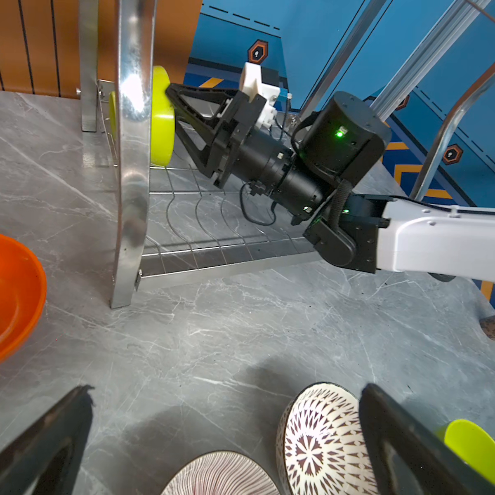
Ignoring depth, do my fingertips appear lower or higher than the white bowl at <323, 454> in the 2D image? Higher.
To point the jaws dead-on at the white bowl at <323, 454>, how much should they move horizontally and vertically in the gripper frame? 97 millimeters to the right, 221 millimeters down.
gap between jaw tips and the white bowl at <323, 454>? 261 millimeters.
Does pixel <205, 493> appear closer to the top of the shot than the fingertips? No.
